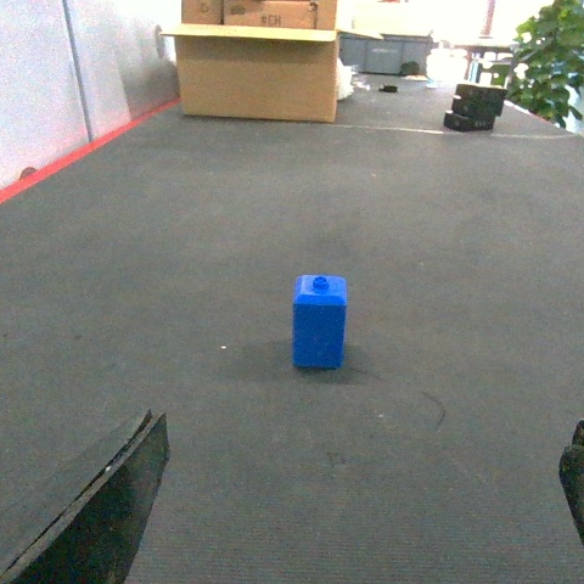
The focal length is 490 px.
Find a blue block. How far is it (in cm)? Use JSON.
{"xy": [319, 295], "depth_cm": 42.3}
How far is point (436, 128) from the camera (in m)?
1.532
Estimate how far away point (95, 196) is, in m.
0.850
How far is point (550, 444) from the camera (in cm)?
38.2
